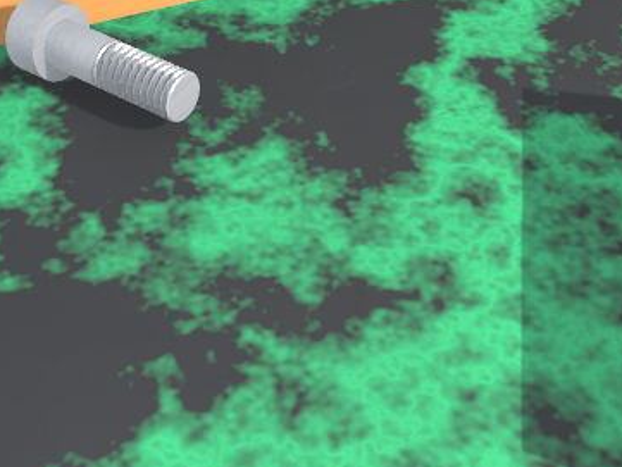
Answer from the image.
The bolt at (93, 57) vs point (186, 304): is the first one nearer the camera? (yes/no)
No.

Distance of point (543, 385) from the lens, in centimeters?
16.5 cm from the camera.

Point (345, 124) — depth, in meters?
Point (345, 124) sits about 0.213 m away.

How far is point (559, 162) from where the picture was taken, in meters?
About 0.205 m.

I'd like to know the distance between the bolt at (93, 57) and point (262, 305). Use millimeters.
Best guess: 72 mm.

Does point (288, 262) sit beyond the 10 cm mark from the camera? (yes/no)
Yes.

